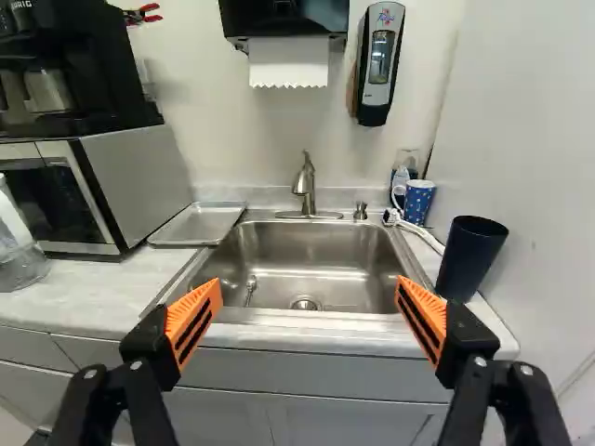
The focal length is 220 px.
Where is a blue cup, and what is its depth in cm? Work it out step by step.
Location: (420, 192)
Endpoints: (406, 201), (431, 203)
Span in pixels = √((431 - 406)² + (203 - 201)²) = 25 px
Actual span ≈ 7.7 cm
Depth = focal length · actual span / span in pixels = 220 · 7.7 / 25 = 67.8 cm
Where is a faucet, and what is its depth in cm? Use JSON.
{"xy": [304, 185], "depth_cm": 58.6}
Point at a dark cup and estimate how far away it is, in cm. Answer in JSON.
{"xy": [476, 237], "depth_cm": 38.4}
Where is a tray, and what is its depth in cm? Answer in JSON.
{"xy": [205, 222], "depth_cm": 80.0}
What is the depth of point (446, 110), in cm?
66.5
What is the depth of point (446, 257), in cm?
45.4
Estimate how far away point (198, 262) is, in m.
0.603
